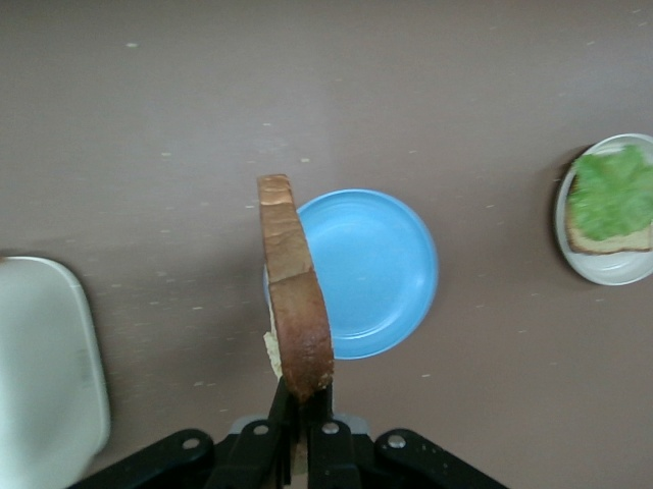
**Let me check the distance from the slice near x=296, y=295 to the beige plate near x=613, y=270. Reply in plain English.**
Straight-line distance, the slice near x=296, y=295 to the beige plate near x=613, y=270: 0.567m.

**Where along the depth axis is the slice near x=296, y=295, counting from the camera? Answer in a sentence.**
In camera coordinates, the slice near x=296, y=295 has a depth of 0.135m.

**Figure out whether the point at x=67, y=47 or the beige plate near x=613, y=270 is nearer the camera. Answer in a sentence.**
Between the beige plate near x=613, y=270 and the point at x=67, y=47, the one that comes first in depth is the point at x=67, y=47.

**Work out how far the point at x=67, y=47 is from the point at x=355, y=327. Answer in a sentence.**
Going straight from the point at x=67, y=47 to the point at x=355, y=327 covers 0.424m.

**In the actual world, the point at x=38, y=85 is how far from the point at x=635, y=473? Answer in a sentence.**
The segment joining the point at x=38, y=85 and the point at x=635, y=473 has a length of 0.932m.

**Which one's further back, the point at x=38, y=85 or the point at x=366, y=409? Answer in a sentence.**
Of the pair the point at x=38, y=85 and the point at x=366, y=409, the one farther out is the point at x=366, y=409.

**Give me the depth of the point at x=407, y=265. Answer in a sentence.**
In camera coordinates, the point at x=407, y=265 has a depth of 0.478m.

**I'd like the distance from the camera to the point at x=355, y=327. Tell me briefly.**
The depth of the point at x=355, y=327 is 0.478m.

